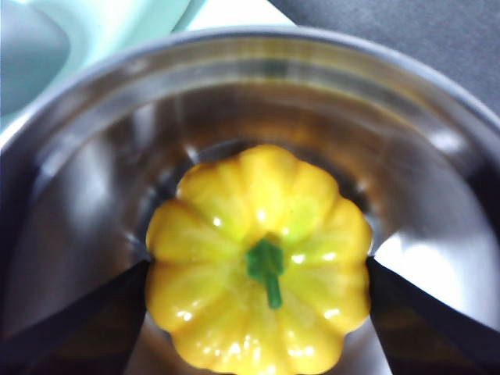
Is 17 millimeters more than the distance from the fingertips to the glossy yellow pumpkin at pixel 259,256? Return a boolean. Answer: False
